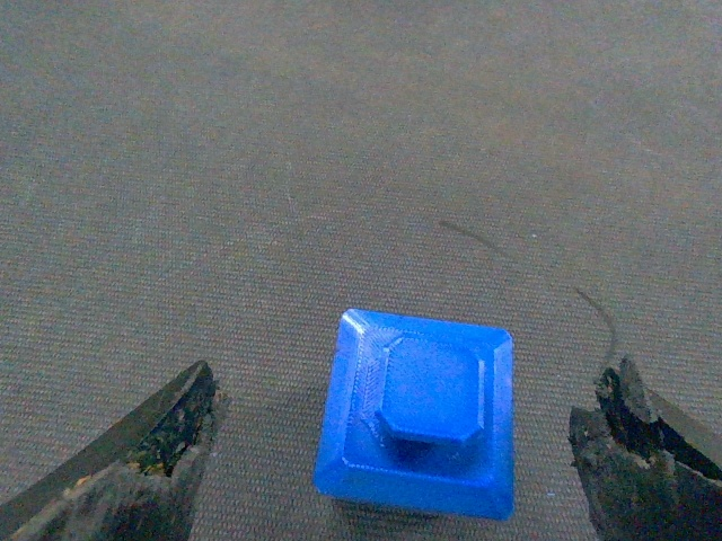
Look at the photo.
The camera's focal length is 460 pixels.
camera-to-point at x=378, y=369 distance: 104 millimetres
nearer the camera, the point at x=438, y=477 or the point at x=158, y=469: the point at x=158, y=469
the point at x=170, y=516 distance to camera: 70 millimetres
real distance the point at x=378, y=369 to the point at x=132, y=170: 194 millimetres
lens-to-point at x=529, y=153 distance: 251 millimetres
depth reading for the point at x=564, y=242: 221 millimetres
the point at x=132, y=170 depth estimate: 232 millimetres
3D distance between the point at x=564, y=242 and the point at x=158, y=469: 201 millimetres
